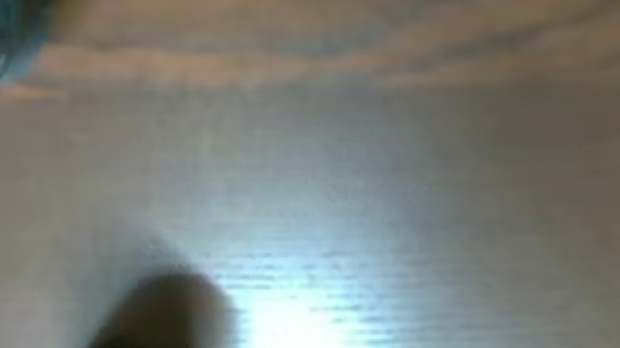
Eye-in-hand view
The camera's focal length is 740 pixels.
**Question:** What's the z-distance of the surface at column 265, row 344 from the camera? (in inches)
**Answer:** 14.1in

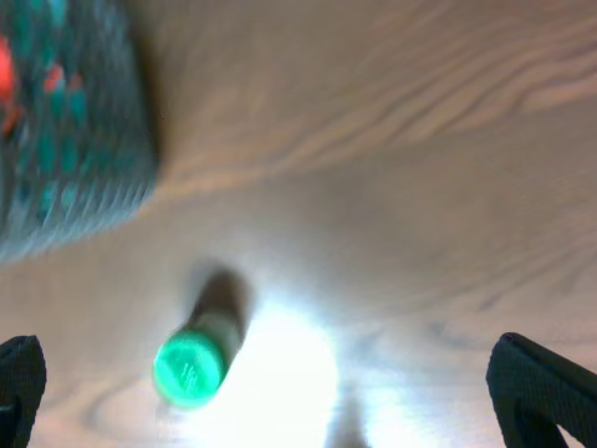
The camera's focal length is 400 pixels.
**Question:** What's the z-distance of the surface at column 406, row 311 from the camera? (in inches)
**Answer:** 16.5in

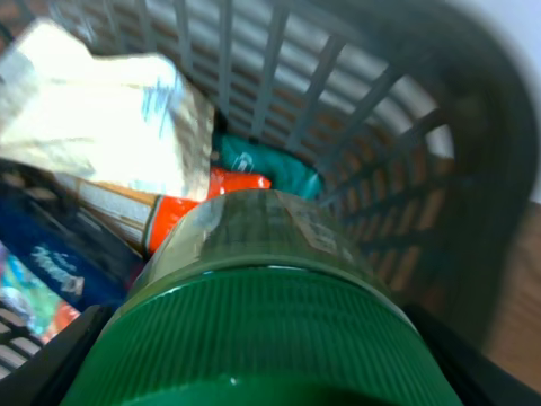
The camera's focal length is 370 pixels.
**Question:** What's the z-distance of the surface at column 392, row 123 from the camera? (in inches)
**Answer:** 9.2in

